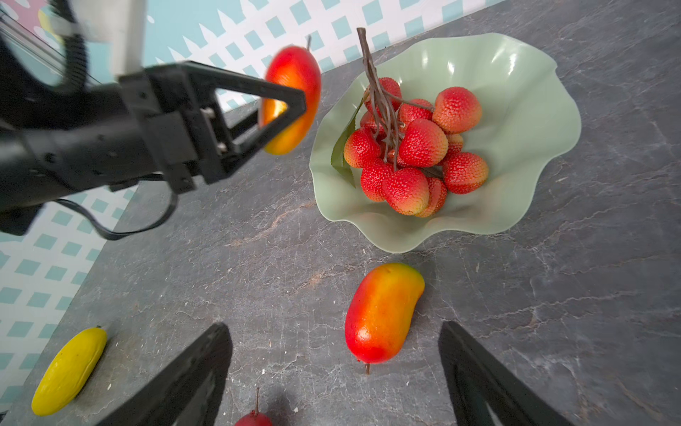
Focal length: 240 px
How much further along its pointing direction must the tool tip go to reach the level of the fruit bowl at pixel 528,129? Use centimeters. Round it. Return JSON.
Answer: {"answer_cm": 13}
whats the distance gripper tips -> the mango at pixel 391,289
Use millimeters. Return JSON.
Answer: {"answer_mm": 108}
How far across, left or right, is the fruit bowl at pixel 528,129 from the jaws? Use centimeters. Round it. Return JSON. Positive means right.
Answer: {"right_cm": 16}
